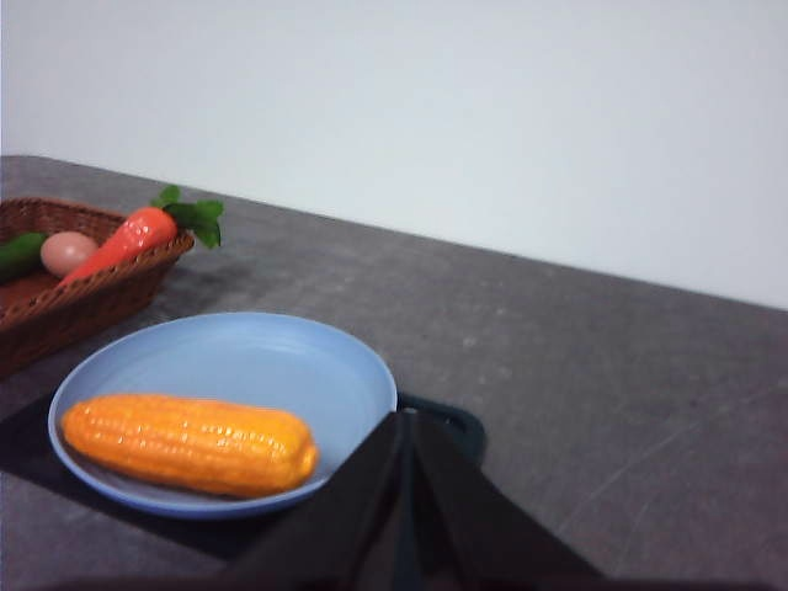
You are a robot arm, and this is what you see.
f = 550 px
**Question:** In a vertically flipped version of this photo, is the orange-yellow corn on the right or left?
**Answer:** left

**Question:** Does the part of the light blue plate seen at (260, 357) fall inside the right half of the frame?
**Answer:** no

